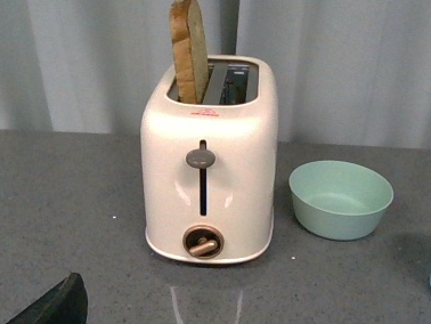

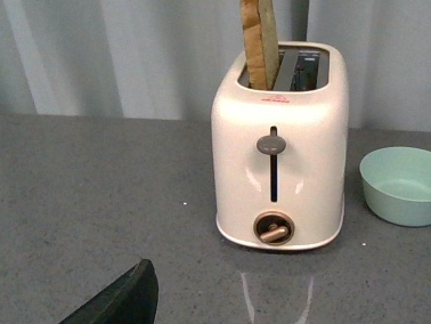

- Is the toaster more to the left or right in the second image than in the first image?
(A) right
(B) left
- (A)
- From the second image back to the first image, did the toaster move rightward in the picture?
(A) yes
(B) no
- (B)
